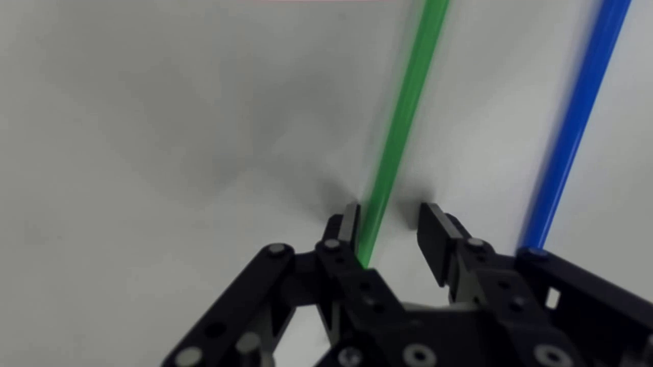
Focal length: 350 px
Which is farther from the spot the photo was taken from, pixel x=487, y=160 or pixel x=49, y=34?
For pixel x=487, y=160 versus pixel x=49, y=34, the deeper object is pixel x=487, y=160.
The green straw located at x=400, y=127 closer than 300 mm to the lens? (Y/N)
Y
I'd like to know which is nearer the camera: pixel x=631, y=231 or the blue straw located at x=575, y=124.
When pixel x=631, y=231 and the blue straw located at x=575, y=124 are compared by distance to the camera, the closer is the blue straw located at x=575, y=124.
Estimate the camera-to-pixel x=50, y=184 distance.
In this image, the depth of pixel x=50, y=184 is roughly 148 mm.
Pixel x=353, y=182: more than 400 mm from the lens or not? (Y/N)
N
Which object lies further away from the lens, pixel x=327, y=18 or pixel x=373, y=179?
From the camera's viewpoint, the farther of pixel x=327, y=18 and pixel x=373, y=179 is pixel x=373, y=179.
